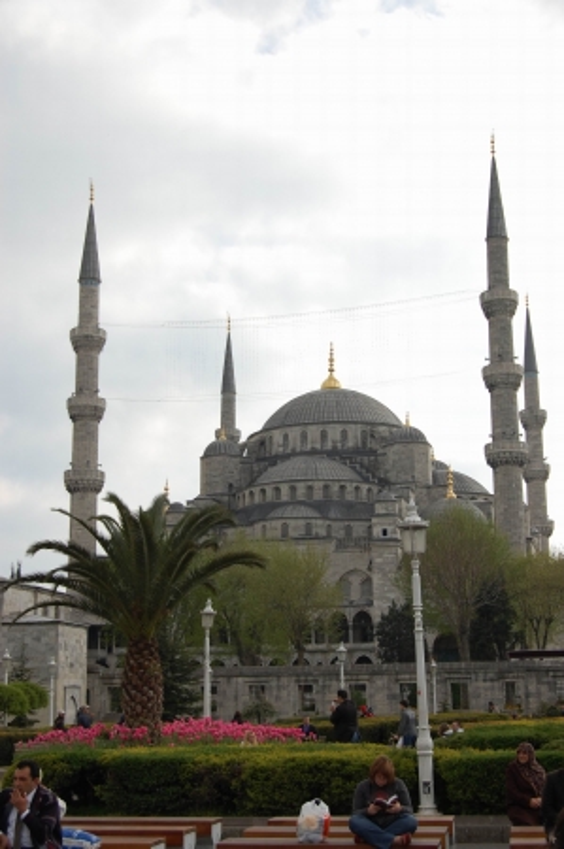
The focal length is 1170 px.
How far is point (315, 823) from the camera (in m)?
9.195
